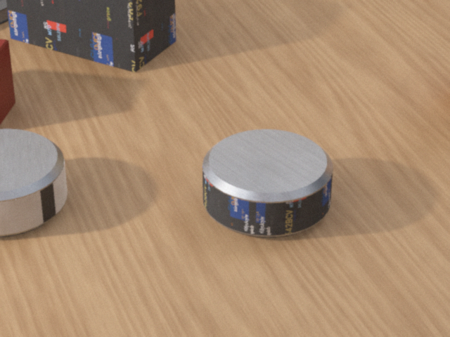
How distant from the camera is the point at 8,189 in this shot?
714mm

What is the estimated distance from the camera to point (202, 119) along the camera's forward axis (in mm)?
856

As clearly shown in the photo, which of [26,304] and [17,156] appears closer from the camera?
[26,304]

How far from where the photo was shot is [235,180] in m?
0.722

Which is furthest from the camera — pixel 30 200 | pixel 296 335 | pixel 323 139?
pixel 323 139

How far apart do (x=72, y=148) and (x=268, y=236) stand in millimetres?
177

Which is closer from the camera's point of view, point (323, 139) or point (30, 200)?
point (30, 200)

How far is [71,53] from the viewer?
939 millimetres

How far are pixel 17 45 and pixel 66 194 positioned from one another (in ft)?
0.797

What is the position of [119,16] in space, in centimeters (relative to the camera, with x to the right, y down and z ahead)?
(-8.3, -11.9, 89.5)

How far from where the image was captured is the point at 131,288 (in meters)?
0.688

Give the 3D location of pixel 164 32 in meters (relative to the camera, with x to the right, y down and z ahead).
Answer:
(-0.050, -0.112, 0.940)

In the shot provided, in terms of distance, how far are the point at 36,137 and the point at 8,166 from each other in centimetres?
3.9

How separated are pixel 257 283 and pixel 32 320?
136 millimetres

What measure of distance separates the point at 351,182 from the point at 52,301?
0.228 metres

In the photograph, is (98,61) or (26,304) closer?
(26,304)

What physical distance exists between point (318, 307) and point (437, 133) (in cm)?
22.3

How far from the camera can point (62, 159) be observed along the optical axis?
0.749m

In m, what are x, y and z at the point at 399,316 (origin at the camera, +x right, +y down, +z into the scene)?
(0.101, 0.087, 0.666)

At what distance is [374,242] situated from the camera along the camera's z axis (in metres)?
0.727

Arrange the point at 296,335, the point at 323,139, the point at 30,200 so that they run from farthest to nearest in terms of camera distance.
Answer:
the point at 323,139 → the point at 30,200 → the point at 296,335

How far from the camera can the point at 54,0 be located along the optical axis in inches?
36.23

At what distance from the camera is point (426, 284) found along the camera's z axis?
691 millimetres
